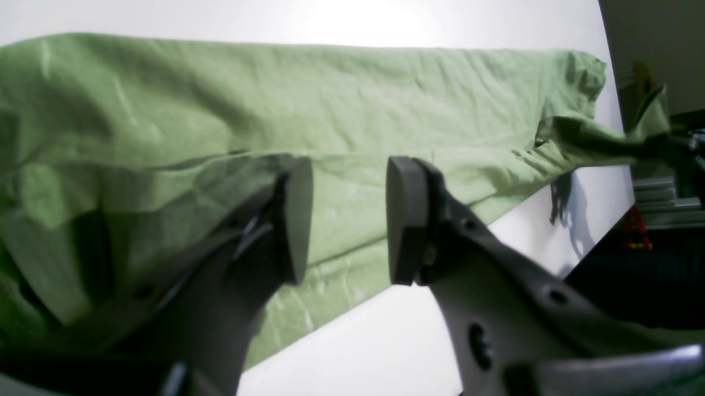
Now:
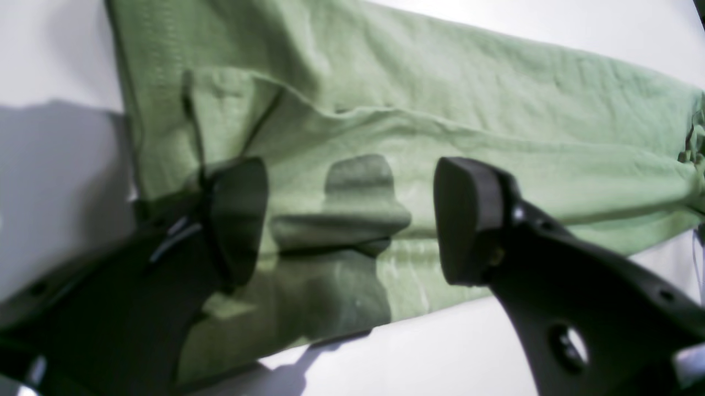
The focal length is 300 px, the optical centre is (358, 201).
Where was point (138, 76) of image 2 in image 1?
out of view
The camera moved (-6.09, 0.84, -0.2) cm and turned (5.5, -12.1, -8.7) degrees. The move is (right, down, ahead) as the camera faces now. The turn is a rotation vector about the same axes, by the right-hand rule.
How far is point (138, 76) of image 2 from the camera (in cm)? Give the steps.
Same point in image 1: out of view, so can't triangulate
Depth by eye ≈ 10.0 cm
